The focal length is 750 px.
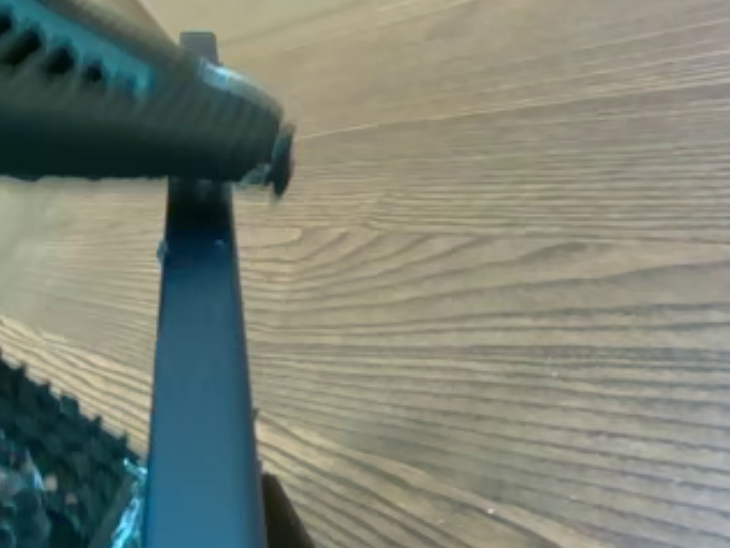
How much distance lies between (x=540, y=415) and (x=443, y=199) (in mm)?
147

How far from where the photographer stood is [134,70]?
76 millimetres

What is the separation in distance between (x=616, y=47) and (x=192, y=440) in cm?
39.2

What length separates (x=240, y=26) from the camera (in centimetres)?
75.1

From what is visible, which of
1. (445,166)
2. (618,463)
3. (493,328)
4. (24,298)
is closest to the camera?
(618,463)

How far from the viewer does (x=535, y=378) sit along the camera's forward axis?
310 millimetres

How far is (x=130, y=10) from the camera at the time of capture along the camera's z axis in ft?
2.69

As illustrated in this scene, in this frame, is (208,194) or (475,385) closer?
(208,194)

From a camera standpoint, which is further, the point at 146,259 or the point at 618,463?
the point at 146,259

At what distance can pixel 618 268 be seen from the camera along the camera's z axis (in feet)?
1.05

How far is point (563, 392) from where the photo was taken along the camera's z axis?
300 mm

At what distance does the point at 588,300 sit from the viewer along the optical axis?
0.32 meters

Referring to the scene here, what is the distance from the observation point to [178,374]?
0.08 meters

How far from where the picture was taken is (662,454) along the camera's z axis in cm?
26.7

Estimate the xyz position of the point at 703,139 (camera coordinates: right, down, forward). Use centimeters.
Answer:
(13.8, -5.7, 33.9)

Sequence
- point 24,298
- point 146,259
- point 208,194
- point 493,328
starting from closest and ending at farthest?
1. point 208,194
2. point 493,328
3. point 146,259
4. point 24,298

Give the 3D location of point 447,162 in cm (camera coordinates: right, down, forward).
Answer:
(4.4, -6.2, 42.8)

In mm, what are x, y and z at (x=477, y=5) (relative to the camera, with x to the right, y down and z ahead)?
(74, -182, 519)

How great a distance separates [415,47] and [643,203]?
0.815ft

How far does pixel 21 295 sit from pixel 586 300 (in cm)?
56.0

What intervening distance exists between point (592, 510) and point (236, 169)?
225mm

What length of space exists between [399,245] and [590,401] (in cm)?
14.6

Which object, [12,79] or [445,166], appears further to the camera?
[445,166]
